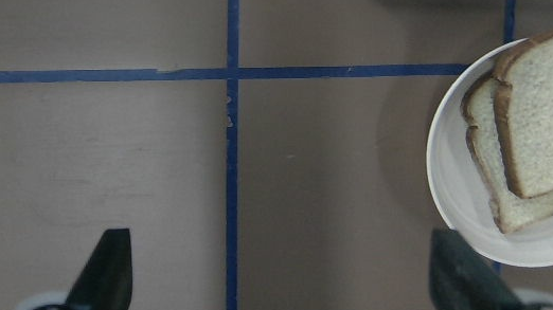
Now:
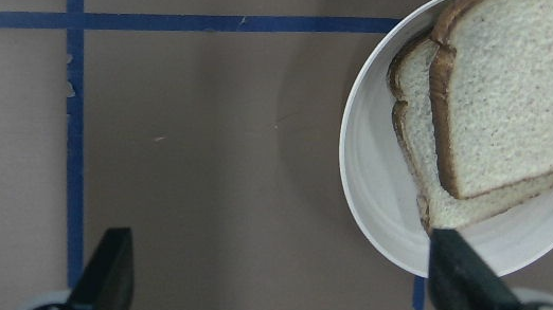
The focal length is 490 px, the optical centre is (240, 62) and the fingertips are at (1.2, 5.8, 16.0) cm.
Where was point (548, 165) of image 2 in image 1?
out of view
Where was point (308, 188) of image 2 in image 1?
[403, 193]
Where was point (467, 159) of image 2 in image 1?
[527, 167]
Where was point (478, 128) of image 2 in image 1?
[534, 143]
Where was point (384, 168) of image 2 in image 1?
[461, 178]
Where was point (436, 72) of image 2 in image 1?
[498, 102]
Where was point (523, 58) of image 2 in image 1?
out of view
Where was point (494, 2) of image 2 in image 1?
[539, 50]
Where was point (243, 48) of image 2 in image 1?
[350, 89]
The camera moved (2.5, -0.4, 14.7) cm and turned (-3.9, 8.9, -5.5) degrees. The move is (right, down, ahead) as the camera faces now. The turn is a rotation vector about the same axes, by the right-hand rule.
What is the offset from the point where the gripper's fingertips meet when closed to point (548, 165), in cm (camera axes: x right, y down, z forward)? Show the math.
Match in image 1: out of view, so can't triangulate
Estimated depth ≈ 29.0 cm
Right of the camera = (x - centre x) · depth / focal length = (548 - 240) · 29.0 / 490 = 18.2 cm
Down from the camera = (y - centre y) · depth / focal length = (165 - 62) · 29.0 / 490 = 6.1 cm
From the fingertips = (right, down, depth) - fingertips = (18.2, 6.1, 29.0) - (1.2, 5.8, 16.0) = (17.0, 0.3, 13.0) cm
Between the fingers? no
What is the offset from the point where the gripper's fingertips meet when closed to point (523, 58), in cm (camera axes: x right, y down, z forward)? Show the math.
Match in image 1: out of view, so can't triangulate
Estimated depth ≈ 26.6 cm
Right of the camera = (x - centre x) · depth / focal length = (523 - 240) · 26.6 / 490 = 15.4 cm
Down from the camera = (y - centre y) · depth / focal length = (58 - 62) · 26.6 / 490 = -0.2 cm
From the fingertips = (right, down, depth) - fingertips = (15.4, -0.2, 26.6) - (1.2, 5.8, 16.0) = (14.2, -6.0, 10.6) cm
Between the fingers? no
